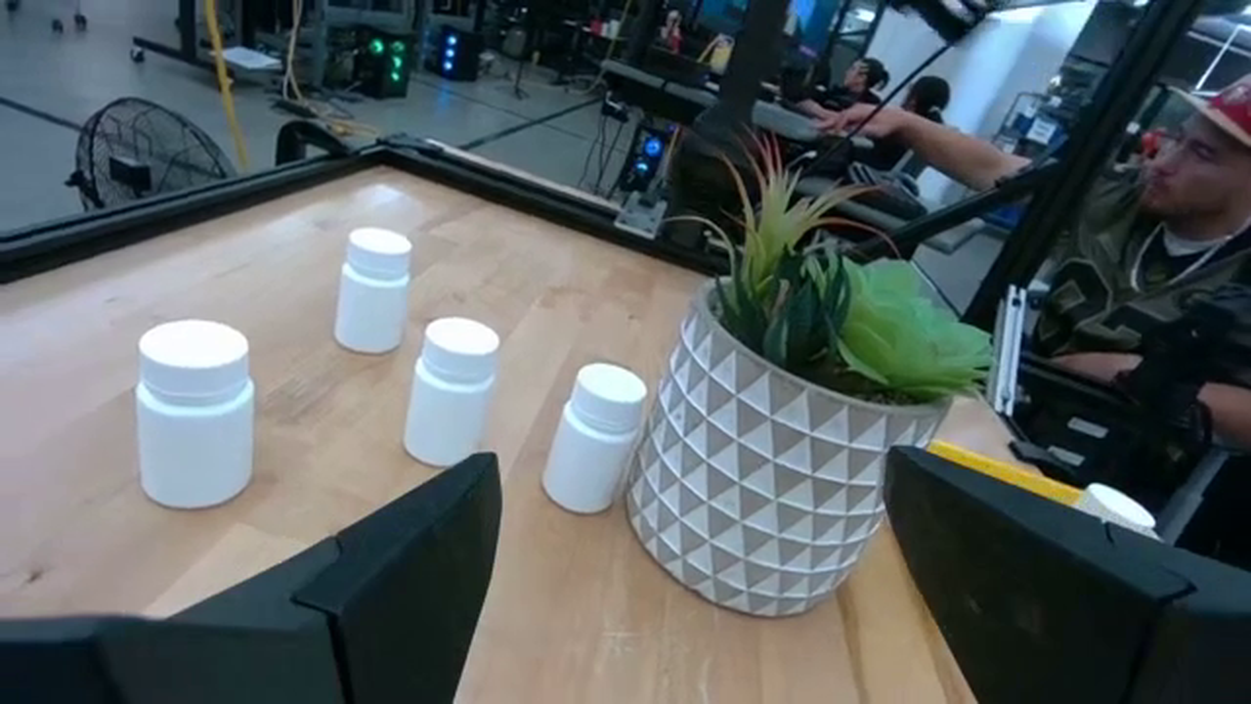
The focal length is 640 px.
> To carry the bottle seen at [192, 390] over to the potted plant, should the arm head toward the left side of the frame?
no
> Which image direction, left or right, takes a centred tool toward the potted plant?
right
